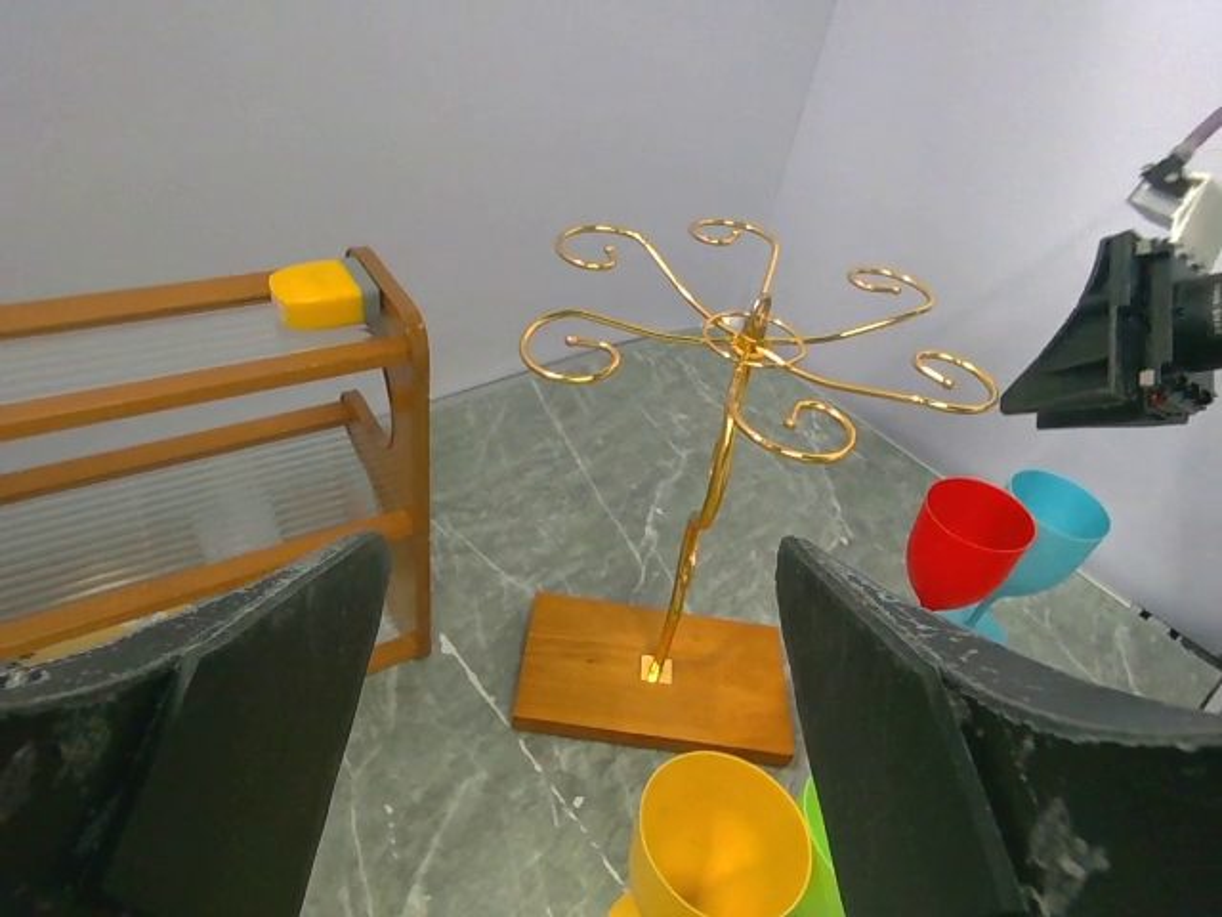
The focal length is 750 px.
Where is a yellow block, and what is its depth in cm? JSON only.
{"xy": [316, 295], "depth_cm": 39.9}
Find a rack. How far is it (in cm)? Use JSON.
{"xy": [128, 533], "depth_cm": 46.1}
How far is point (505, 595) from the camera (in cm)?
65.3
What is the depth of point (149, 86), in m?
0.525
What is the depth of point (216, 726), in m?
0.090
